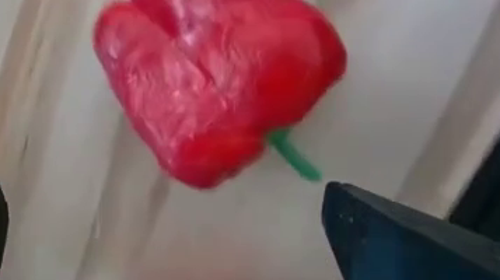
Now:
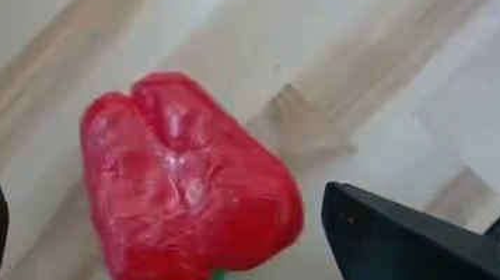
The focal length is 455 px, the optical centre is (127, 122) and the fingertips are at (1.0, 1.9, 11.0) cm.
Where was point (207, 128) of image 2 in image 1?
out of view
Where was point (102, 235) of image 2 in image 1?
[148, 141]
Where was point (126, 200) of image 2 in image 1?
[156, 99]
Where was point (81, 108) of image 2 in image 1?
[91, 28]
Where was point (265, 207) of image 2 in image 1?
[291, 51]
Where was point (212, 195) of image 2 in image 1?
[233, 61]
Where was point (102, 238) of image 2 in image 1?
[149, 144]
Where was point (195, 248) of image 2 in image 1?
[235, 120]
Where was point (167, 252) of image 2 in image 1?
[210, 134]
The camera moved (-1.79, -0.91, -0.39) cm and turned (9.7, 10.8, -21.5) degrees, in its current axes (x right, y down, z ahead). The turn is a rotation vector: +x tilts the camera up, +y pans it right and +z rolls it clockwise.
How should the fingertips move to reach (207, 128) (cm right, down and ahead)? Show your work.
Same point in image 1: out of view, so can't triangulate
Depth by eye ≈ 13.6 cm
Right of the camera = (x - centre x) · depth / focal length = (207 - 127) · 13.6 / 455 = 2.4 cm
Down from the camera = (y - centre y) · depth / focal length = (128 - 122) · 13.6 / 455 = 0.2 cm
From the fingertips = (right, down, depth) - fingertips = (2.4, 0.2, 13.6) - (1.0, 1.9, 11.0) = (1.4, -1.7, 2.6) cm
Would the fingertips close on that exact spot? no
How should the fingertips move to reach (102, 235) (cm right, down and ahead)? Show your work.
Same point in image 1: (148, 141)
Lens distortion: small
Corrected for the turn = (148, 141) rotated by (-9.7, -10.8, 21.5) degrees = (40, 209)
Disparity in x = 40 - 102 = -62 px
Pixels from centre = 40 - 127 = -87 px
Depth = (focal length · move right - pixels from centre · move ahead) / disparity = (455 · (-1.79) - (-87) · (-0.39)) / (-62) = (-814.45 - 33.93) / (-62) = -848.38 / (-62) = 13.7 cm
Right of the camera = (x - centre x) · depth / focal length = (102 - 127) · 13.7 / 455 = -0.8 cm
Down from the camera = (y - centre y) · depth / focal length = (235 - 122) · 13.7 / 455 = 3.4 cm
From the fingertips = (right, down, depth) - fingertips = (-0.8, 3.4, 13.7) - (1.0, 1.9, 11.0) = (-1.8, 1.5, 2.7) cm
Would the fingertips close on that exact spot? no
